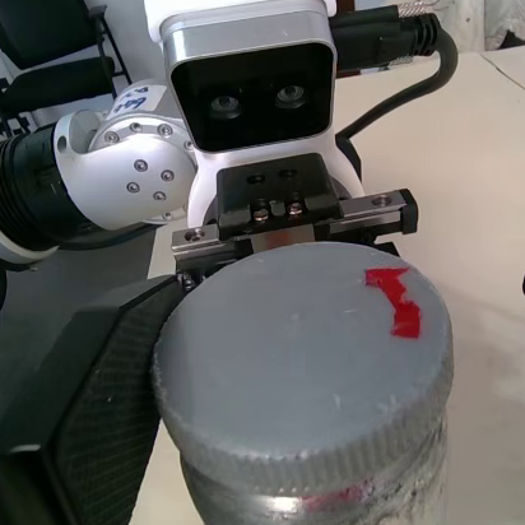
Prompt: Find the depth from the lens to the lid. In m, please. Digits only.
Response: 0.074

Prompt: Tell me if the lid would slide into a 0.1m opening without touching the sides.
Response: yes

